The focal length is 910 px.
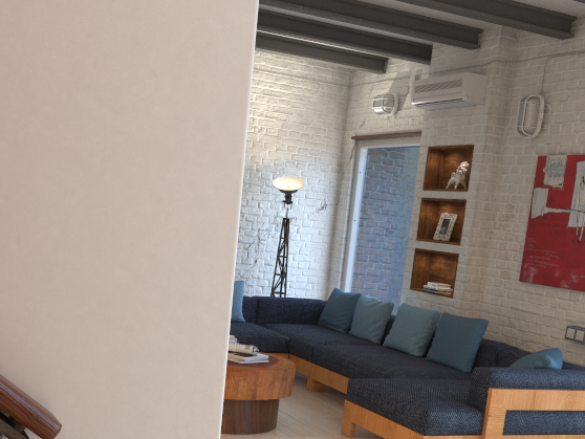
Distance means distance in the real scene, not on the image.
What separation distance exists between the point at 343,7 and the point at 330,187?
305 cm

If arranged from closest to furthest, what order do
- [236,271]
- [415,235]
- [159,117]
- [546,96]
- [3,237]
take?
[3,237], [159,117], [546,96], [415,235], [236,271]

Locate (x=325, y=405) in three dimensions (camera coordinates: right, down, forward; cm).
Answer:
(26, 144, 704)

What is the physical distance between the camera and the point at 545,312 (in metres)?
6.91

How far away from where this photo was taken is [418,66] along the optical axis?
898cm

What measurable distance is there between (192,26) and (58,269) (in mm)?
453

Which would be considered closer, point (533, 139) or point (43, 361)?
point (43, 361)

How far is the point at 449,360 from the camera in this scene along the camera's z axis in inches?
270

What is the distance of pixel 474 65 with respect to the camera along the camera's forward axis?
786 centimetres

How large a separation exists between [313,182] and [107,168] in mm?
8541

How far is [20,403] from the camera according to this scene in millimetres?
1388

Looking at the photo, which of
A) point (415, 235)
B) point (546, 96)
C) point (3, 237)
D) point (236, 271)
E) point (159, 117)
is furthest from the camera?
point (236, 271)

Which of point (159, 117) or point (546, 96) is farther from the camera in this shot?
point (546, 96)

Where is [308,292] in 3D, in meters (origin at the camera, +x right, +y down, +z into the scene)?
(0.18, 0.80, 10.08)

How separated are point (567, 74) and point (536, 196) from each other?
0.88 metres

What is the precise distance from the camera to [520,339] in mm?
7126

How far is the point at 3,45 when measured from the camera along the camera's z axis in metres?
1.47

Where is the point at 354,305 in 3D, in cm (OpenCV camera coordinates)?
(58, 79, 855)

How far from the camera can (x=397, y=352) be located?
742cm

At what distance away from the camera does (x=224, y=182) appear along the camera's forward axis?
5.34 feet

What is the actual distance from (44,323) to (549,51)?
640 centimetres

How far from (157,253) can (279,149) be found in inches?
328
